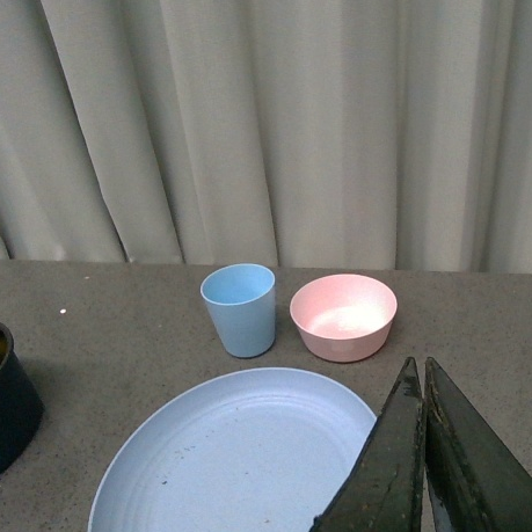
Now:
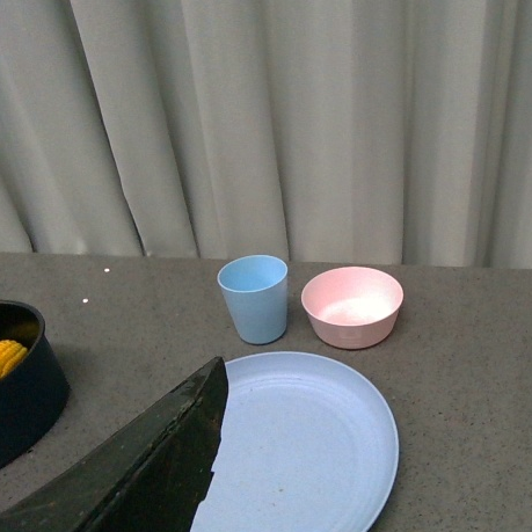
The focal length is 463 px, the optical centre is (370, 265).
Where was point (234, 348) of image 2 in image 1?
[220, 362]
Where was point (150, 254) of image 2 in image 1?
[132, 260]
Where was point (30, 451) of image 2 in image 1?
out of view
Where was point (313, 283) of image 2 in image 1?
[302, 292]
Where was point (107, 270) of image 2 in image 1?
[87, 278]
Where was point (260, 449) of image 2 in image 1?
[245, 474]
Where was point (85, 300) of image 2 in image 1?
[62, 311]
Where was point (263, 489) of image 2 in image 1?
[248, 520]
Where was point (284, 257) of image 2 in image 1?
[272, 264]
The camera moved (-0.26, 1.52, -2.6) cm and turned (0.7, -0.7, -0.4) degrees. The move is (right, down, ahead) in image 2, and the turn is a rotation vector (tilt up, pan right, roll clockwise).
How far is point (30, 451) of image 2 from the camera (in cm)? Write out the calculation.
Same point in image 1: out of view, so can't triangulate
Depth ≈ 41.5 cm
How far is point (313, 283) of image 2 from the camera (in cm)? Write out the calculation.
Same point in image 1: (302, 292)
Lens distortion: small
Without the rotation = (302, 292) rotated by (-0.7, 0.7, 0.4) degrees = (308, 297)
Shift in y = 297 - 283 = 14 px
Pixels from centre = 297 - 265 = 32 px
Depth = (focal length * move down - pixels from centre * move ahead) / shift = (463 * 1.52 - 32 * (-2.6)) / 14 = (703.76 - (-83.2)) / 14 = 786.96 / 14 = 56.2 cm
